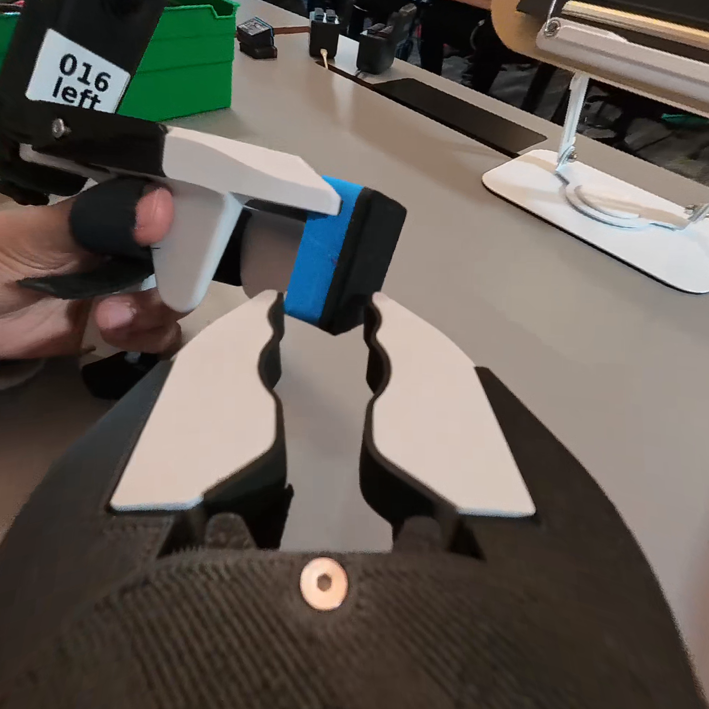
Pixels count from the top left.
How far is pixel (645, 392) away from pixel (695, 47)? Use cm. Format: JSON Answer: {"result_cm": 23.3}
Going by depth from the camera, is pixel (631, 98) the nearer one relative to pixel (76, 63)? Format: JSON Answer: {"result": false}
Find the distance between pixel (76, 63) and pixel (631, 98). Use cm. Format: JSON Answer: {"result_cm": 245.0}
does pixel (521, 78) exceed 130 centimetres in distance from the camera
Format: JSON Answer: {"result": true}
camera to pixel (645, 392) longer than camera to pixel (243, 385)? Format: JSON Answer: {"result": true}
